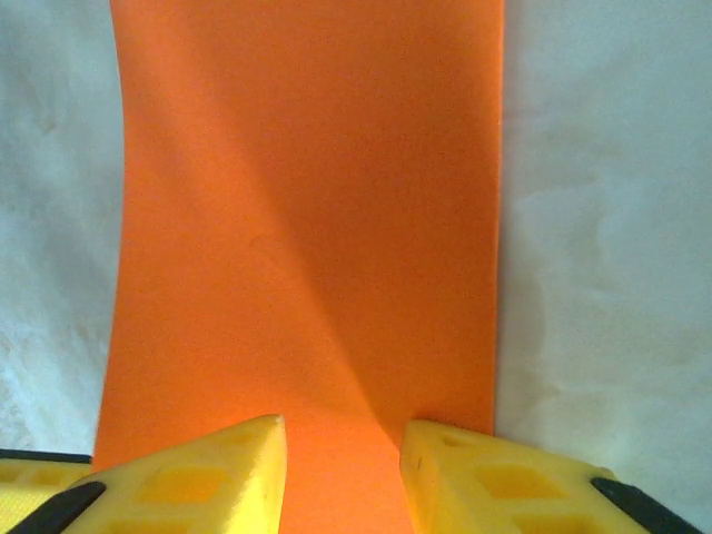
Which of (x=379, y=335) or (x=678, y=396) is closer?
(x=678, y=396)

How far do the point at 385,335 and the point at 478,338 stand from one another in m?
0.02

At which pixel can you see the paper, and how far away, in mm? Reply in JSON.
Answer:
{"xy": [313, 200], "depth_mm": 91}

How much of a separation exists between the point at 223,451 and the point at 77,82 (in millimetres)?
116

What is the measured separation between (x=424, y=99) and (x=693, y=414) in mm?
62

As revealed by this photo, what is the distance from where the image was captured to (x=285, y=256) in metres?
0.10

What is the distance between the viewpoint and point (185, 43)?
0.10 meters

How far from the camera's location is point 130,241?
0.13 m

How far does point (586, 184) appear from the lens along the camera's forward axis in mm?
62

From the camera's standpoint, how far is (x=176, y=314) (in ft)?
0.43

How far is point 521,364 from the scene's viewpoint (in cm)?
7.4

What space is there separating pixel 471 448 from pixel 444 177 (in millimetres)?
46

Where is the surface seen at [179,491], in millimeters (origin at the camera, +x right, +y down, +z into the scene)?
(-29, 36, 71)

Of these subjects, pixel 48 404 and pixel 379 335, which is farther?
pixel 48 404

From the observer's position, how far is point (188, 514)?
5.8cm

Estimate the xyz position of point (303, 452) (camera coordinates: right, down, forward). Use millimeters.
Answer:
(-14, 46, 112)

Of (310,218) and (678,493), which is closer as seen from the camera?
(678,493)

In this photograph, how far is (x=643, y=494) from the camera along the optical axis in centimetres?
6.1
